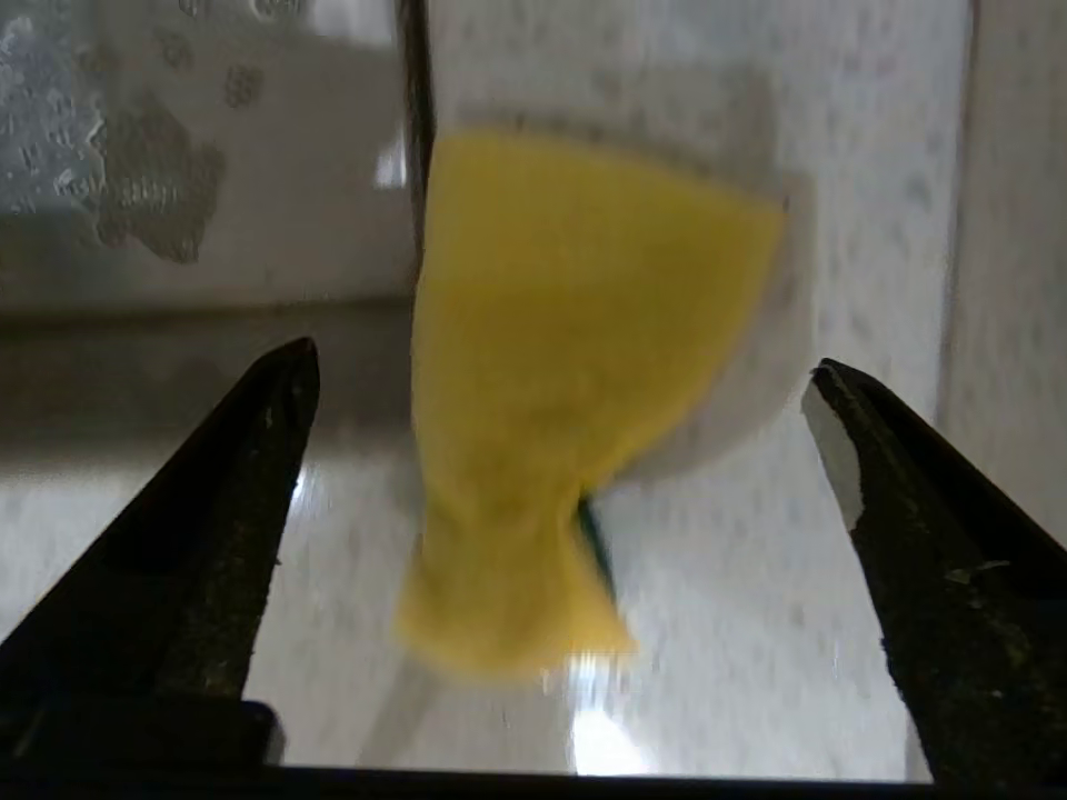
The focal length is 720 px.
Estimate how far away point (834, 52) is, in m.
0.124
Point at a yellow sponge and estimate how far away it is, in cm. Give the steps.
Position in the image: (555, 279)
Endpoints: (555, 669), (611, 148)
Size in the image = sqrt((611 - 555)**2 + (669 - 148)**2) = 524 px
Physical size ~ 9.6 cm
Distance from the camera = focal length * physical size / size in the image = 720 * 9.6 / 524 = 13.2 cm
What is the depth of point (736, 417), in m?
0.138
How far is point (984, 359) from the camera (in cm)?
13.0
